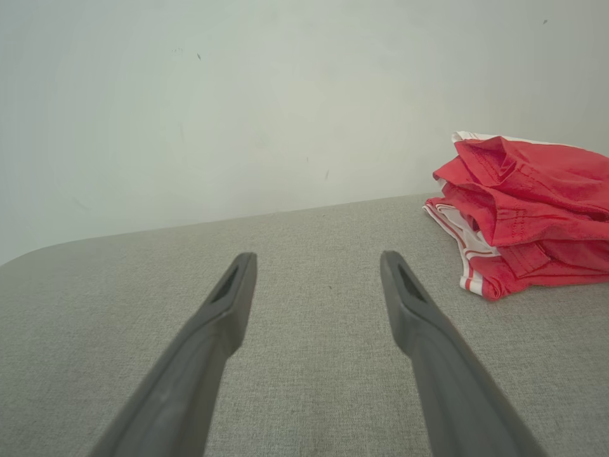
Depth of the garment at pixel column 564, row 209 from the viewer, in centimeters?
19.9 centimeters

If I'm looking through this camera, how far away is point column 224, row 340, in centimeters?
8.0 centimeters

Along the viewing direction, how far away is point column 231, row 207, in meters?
0.642 meters

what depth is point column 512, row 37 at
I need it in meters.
0.444 meters

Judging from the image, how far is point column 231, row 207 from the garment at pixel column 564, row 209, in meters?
0.548 meters

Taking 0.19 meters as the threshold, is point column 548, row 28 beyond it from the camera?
yes

